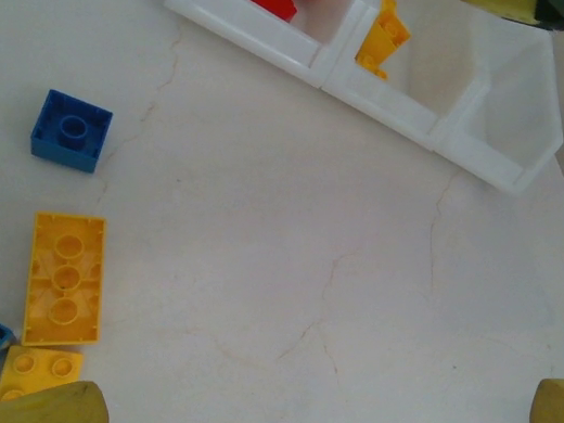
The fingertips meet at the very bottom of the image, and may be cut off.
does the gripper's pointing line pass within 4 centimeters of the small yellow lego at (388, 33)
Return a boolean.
false
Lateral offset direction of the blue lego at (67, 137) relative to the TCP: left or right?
left
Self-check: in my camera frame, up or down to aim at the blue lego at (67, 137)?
up
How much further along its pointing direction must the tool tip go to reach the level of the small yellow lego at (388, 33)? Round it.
33 centimeters
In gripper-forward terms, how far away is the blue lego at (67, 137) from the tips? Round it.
15 centimeters
